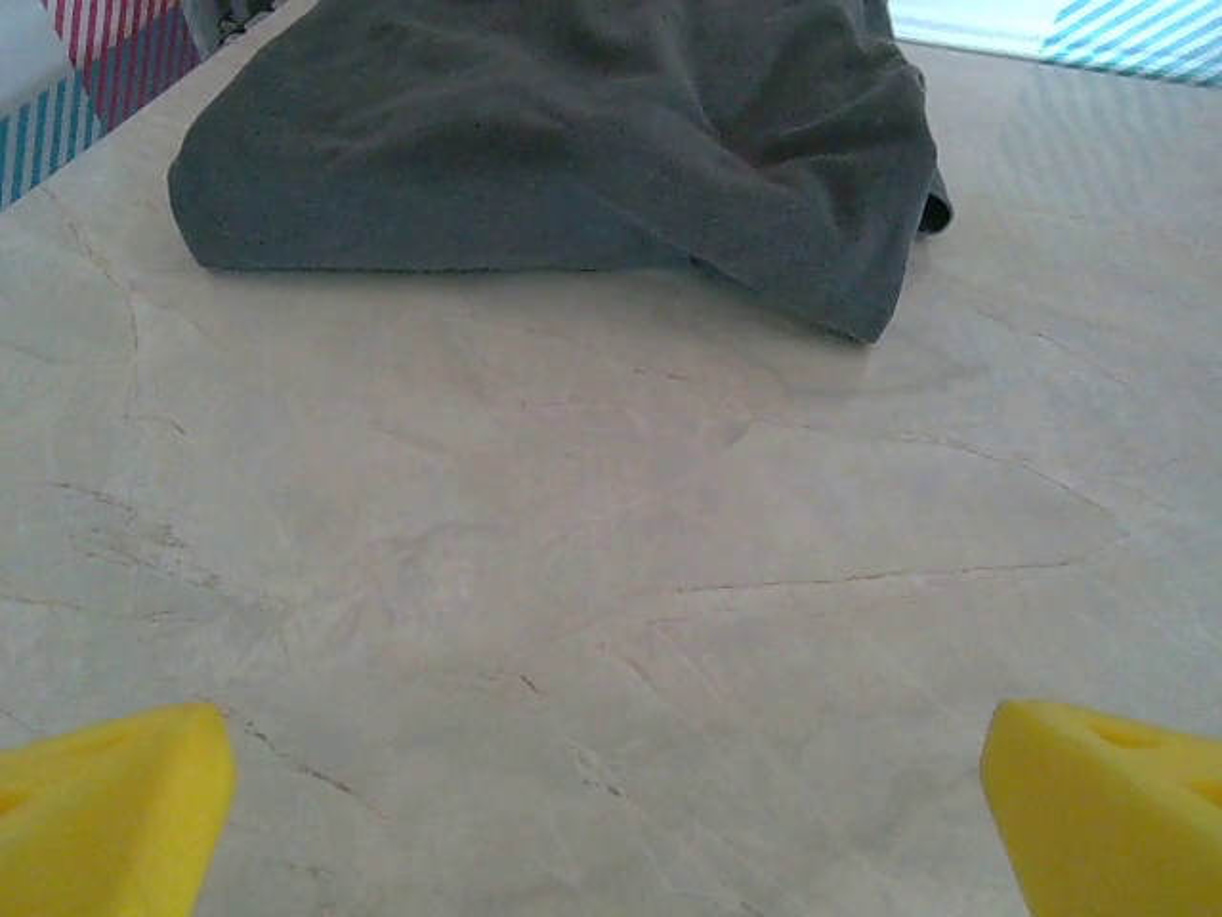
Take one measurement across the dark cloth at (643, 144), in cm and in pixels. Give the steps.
Physical size ≈ 21.5 cm
Edge pixels: (217, 97), (939, 178)
Size in the image = √((939 - 217)² + (178 - 97)²) = 727 px
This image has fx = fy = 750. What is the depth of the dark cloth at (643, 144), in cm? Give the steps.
Distance from the camera = focal length × physical size / size in the image = 750 × 21.5 / 727 = 22.2 cm
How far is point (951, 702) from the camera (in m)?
0.16
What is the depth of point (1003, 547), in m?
0.19
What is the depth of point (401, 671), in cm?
15.9
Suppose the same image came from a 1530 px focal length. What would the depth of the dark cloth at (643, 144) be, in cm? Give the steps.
Distance from the camera = focal length × physical size / size in the image = 1530 × 21.5 / 727 = 45.2 cm
